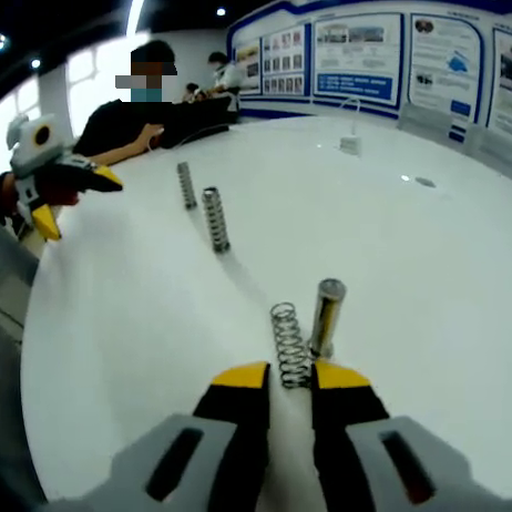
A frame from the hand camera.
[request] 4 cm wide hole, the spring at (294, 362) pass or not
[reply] yes
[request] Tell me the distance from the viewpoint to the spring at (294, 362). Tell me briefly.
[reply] About 12.0 cm.
